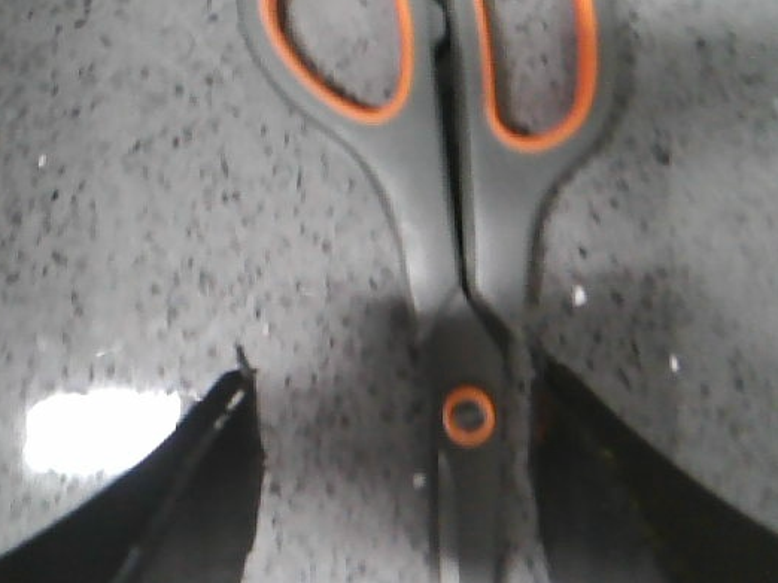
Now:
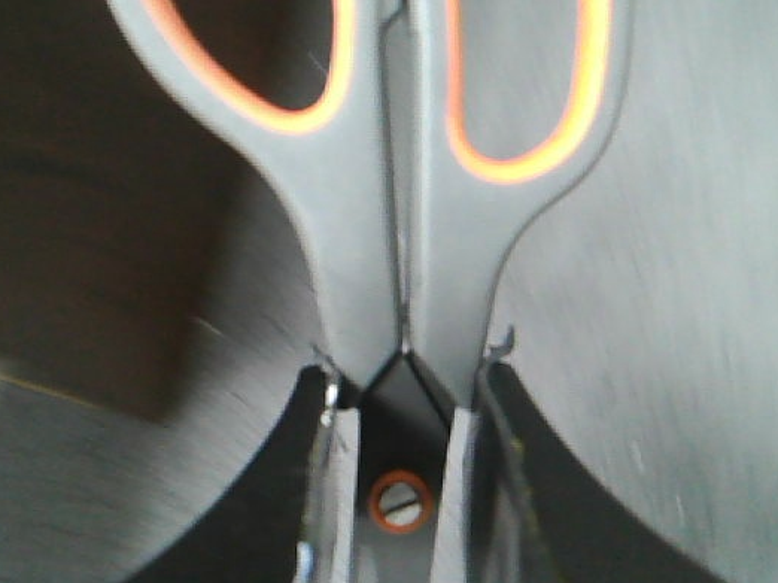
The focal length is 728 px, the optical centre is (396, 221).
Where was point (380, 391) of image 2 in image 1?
moved
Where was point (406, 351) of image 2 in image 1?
moved
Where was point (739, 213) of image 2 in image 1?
out of view
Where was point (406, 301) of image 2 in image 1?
moved
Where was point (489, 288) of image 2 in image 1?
moved
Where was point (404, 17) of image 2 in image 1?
moved
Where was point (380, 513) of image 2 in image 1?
moved
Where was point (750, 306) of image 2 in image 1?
out of view
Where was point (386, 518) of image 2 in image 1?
moved
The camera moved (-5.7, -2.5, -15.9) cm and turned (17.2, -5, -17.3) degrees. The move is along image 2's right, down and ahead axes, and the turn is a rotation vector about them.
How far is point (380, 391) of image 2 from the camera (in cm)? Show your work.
In image 1: it moved, so can't triangulate
Estimated depth ≈ 11.4 cm
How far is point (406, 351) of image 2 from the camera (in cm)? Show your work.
In image 1: it moved, so can't triangulate
Estimated depth ≈ 11.4 cm
